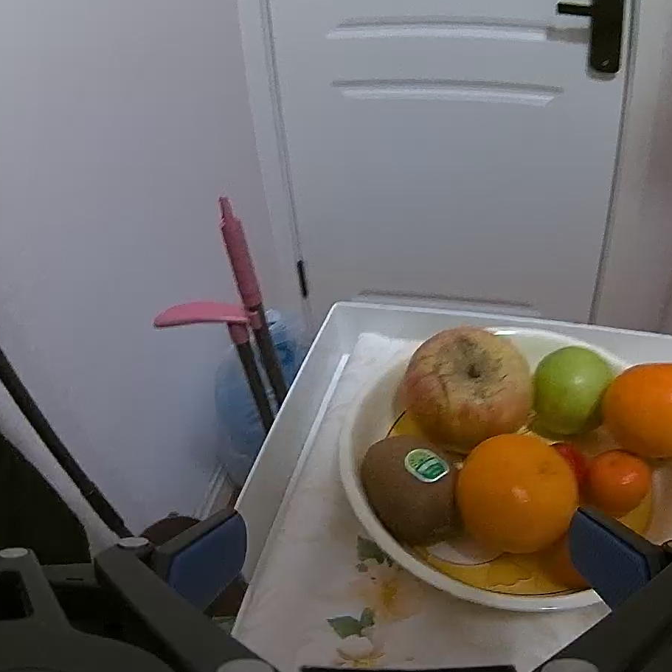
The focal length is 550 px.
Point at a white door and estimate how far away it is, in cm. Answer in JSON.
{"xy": [453, 101], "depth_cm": 103.3}
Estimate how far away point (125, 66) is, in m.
0.659
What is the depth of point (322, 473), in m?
0.307
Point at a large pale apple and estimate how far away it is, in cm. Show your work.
Position in the image: (465, 386)
Edges: (404, 411), (527, 362)
Apparent size = sqrt((527 - 404)**2 + (411 - 362)**2) = 132 px
True size ~ 7.3 cm
Depth = focal length * true size / apparent size = 550 * 7.3 / 132 = 30.4 cm
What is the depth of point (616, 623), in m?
0.070
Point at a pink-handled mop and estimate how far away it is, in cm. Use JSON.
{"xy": [239, 263], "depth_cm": 47.9}
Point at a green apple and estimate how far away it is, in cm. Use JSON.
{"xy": [572, 390], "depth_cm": 30.0}
